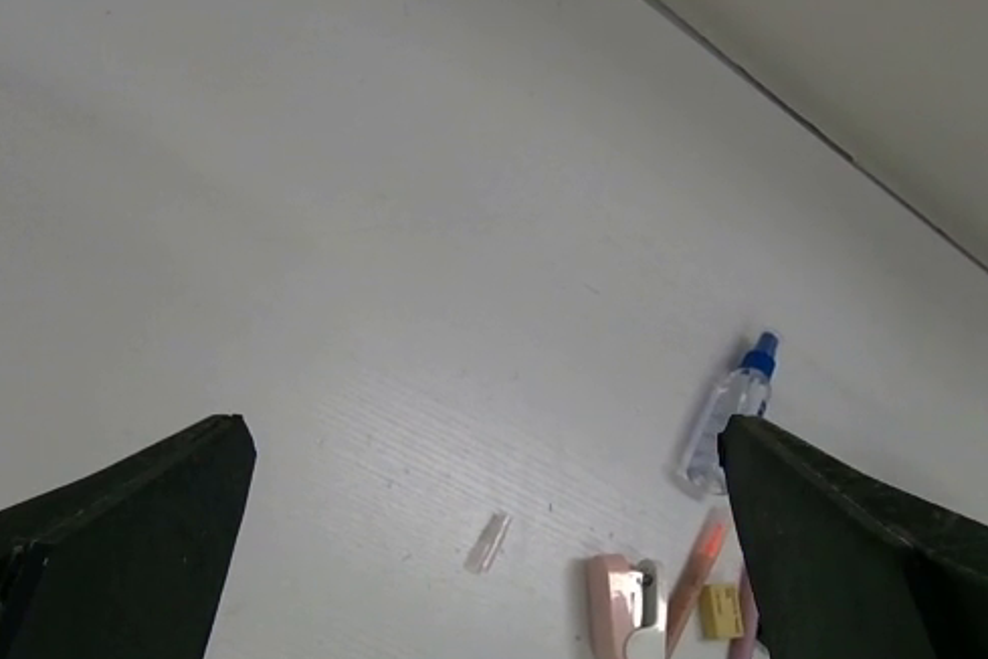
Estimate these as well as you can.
Tell me whether the jaws would still fall short of the bottle once pushed 400mm along their axis.
Answer: no
Should the end effector go left or right so it's aligned with the bottle?
Answer: right
